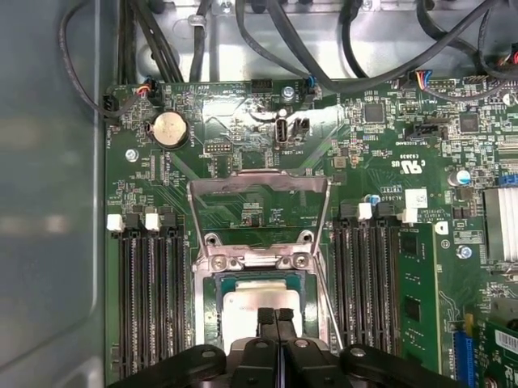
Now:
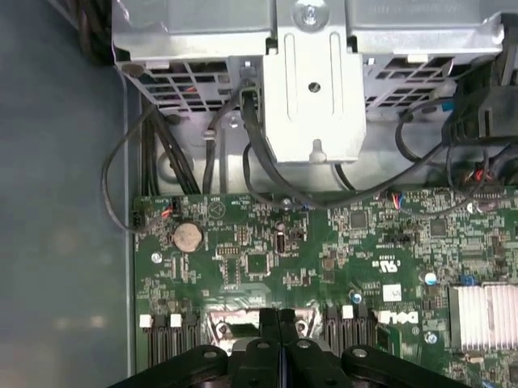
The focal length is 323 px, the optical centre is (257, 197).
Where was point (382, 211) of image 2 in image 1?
[402, 102]
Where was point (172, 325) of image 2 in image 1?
[148, 226]
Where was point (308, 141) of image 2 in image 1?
out of view
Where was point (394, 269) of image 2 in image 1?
[418, 170]
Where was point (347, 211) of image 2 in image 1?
[360, 102]
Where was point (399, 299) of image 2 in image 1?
[425, 206]
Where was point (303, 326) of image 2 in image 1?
[308, 237]
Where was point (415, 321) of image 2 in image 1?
[445, 232]
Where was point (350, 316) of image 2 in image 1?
[368, 216]
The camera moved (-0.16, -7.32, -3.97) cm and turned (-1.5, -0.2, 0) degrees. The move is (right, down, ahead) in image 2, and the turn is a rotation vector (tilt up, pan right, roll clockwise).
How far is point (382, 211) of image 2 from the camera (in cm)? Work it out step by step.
Same point in image 1: (402, 102)
Lens distortion: small
Without the rotation = (402, 102) rotated by (1.5, 0.2, 0) degrees = (405, 93)
Disparity in y = 93 - 211 = -118 px
Pixels from centre = 93 - 197 = -104 px
Depth = (focal length × move down - pixels from centre × move ahead) / disparity = (323 × (-7.32) - (-104) × (-3.97)) / (-118) = (-2364.36 - 412.88) / (-118) = -2777.24 / (-118) = 23.5 cm
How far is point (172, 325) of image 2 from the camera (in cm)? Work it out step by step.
Same point in image 1: (148, 226)
Lens distortion: small
Without the rotation = (148, 226) rotated by (1.5, 0.2, 0) degrees = (149, 217)
Disparity in y = 217 - 325 = -108 px
Pixels from centre = 217 - 197 = 20 px
Depth = (focal length × move down - pixels from centre × move ahead) / disparity = (323 × (-7.32) - 20 × (-3.97)) / (-108) = (-2364.36 - (-79.4)) / (-108) = -2284.96 / (-108) = 21.2 cm
